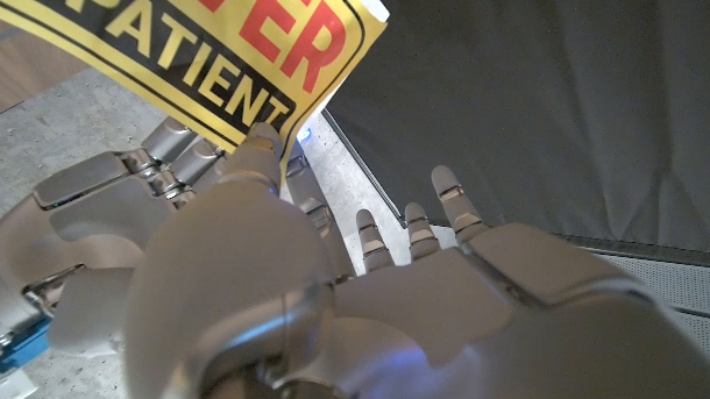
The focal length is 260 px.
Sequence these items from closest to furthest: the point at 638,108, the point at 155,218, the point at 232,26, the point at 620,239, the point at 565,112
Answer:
the point at 232,26 < the point at 155,218 < the point at 638,108 < the point at 565,112 < the point at 620,239

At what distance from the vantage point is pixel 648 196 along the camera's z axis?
47.0cm

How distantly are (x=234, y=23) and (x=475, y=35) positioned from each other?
0.46 metres

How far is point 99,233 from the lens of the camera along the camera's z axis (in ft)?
0.53

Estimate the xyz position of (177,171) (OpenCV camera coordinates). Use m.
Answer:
(-0.128, -0.018, 0.182)

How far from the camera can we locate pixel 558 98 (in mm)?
444

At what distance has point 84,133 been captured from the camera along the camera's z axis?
509 millimetres

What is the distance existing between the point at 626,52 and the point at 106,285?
58.7 cm

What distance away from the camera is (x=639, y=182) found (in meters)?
0.46

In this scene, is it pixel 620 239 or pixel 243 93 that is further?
pixel 620 239

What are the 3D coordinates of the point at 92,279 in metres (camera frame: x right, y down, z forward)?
(-0.140, 0.039, 0.132)

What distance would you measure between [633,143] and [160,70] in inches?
24.18

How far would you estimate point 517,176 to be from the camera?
59.6 centimetres

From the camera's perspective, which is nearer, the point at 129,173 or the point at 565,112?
the point at 129,173

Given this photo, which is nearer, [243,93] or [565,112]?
[243,93]

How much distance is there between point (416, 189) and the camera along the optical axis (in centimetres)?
84.7

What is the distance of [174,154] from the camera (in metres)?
0.18

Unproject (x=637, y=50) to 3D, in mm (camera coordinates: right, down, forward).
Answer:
(367, -178, 356)

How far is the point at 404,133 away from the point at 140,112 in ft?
2.07

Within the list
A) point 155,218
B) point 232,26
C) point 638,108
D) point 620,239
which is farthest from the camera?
point 620,239

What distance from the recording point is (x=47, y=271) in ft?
0.47

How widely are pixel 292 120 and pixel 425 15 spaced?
17.89 inches

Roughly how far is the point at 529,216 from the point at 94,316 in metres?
0.78
